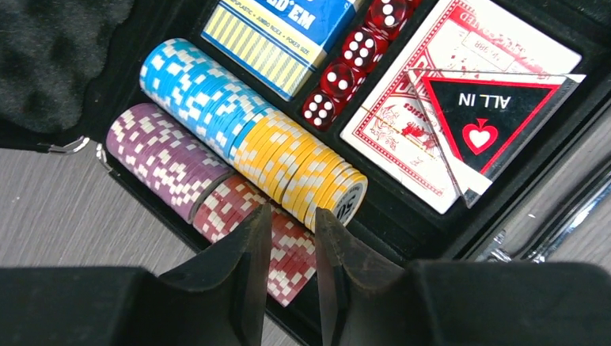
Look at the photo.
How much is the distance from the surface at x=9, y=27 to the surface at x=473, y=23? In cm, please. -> 21.6 centimeters
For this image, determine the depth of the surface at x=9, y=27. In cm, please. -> 15.5 centimeters
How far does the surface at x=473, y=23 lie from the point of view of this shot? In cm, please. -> 15.7 centimeters
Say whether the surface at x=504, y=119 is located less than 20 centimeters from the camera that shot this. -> Yes
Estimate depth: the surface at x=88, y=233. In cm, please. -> 26.3 centimeters
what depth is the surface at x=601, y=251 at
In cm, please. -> 17.6 centimeters
